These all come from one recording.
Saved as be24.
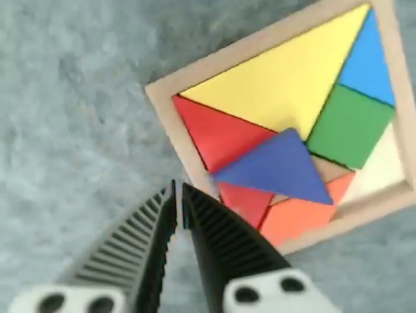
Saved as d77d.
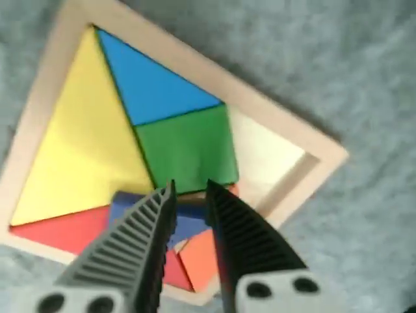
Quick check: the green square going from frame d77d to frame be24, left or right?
right
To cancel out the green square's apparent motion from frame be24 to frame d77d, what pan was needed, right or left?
left
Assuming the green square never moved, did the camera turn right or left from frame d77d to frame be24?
left
